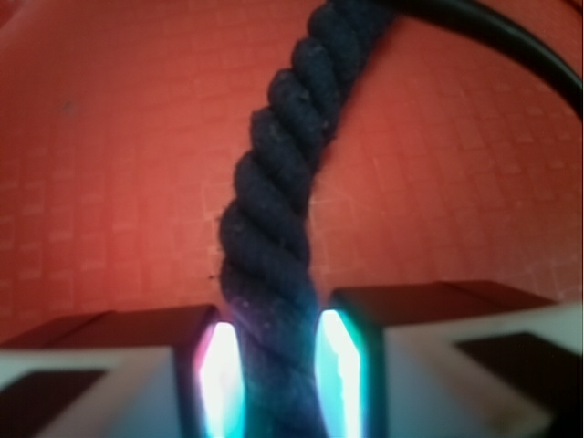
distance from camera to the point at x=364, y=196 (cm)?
I'd say 7.2 centimetres.
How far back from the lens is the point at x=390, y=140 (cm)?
Roughly 7.6 centimetres.
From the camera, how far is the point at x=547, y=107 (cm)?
8.2 centimetres, roughly.
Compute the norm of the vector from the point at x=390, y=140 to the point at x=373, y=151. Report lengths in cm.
approx 0.6 centimetres
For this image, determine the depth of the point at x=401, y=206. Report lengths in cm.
The camera is 7.2 centimetres from the point at x=401, y=206.
